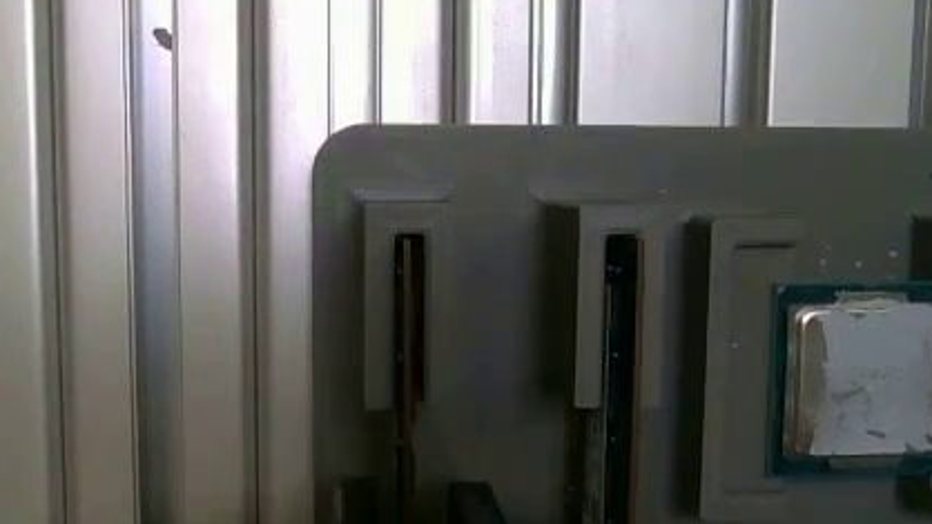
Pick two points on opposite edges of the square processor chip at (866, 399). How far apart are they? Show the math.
Actual size: about 3.5 cm
Endpoints: (866, 286), (866, 469)
Size in the image = 469 - 286 = 183 px
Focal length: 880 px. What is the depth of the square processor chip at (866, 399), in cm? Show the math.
Depth = focal length * actual size / size in the image = 880 * 3.5 / 183 = 16.8 cm
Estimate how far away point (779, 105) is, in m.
0.176
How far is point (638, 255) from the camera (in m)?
0.146
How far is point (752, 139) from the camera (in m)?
0.170
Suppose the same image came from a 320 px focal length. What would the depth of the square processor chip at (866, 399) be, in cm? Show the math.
Depth = focal length * actual size / size in the image = 320 * 3.5 / 183 = 6.1 cm
